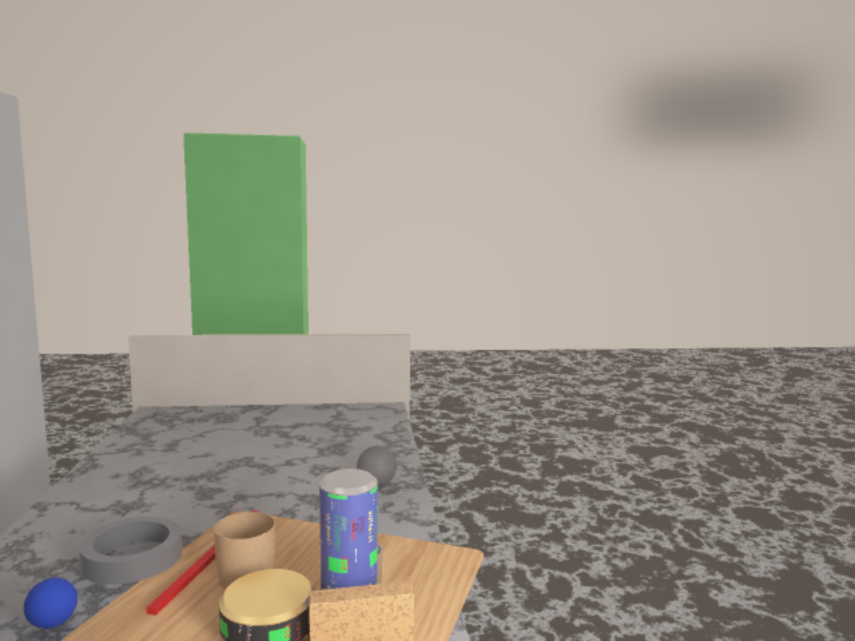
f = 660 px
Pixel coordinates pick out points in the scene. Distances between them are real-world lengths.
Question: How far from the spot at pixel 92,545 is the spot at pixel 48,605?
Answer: around 12.0 centimeters

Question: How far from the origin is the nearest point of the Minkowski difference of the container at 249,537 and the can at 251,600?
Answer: around 2.0 centimeters

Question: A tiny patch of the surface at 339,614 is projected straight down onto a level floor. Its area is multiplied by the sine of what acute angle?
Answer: around 0 degrees

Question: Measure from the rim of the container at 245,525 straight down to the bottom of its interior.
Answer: around 4.9 centimeters

